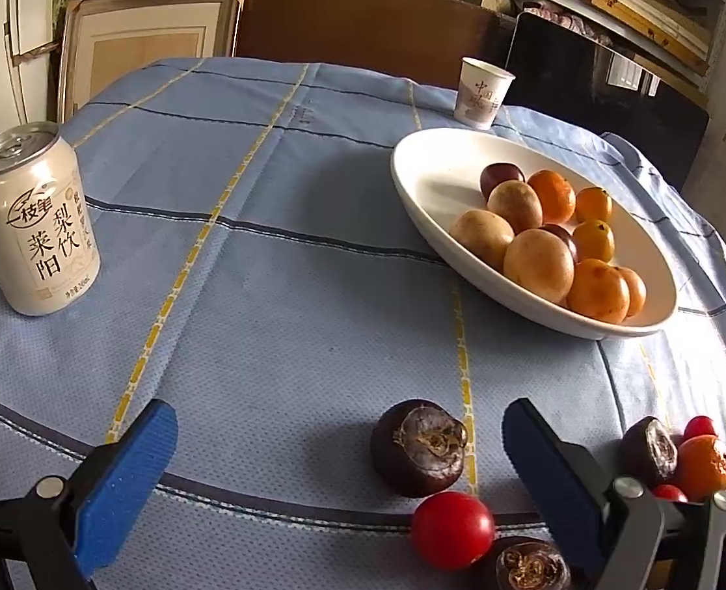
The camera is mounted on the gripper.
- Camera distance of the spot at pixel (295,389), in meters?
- Around 0.178 m.
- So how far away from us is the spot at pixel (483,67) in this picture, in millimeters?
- Around 467 mm.
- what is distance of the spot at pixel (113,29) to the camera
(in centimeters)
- Depth: 90.3 cm.
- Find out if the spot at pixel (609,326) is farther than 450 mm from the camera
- Nope.
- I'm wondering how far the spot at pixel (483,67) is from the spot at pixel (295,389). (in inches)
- Straight line: 19.5 in.
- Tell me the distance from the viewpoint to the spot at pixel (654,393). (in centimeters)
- Looks like 21.8 cm.
